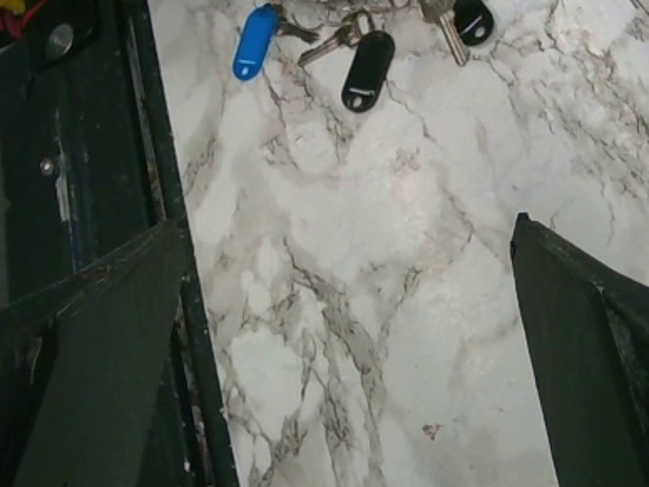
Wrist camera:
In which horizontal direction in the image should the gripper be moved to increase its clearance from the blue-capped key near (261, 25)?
right

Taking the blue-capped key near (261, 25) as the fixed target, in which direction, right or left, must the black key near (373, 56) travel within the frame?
left

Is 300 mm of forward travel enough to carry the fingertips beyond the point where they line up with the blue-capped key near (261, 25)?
yes

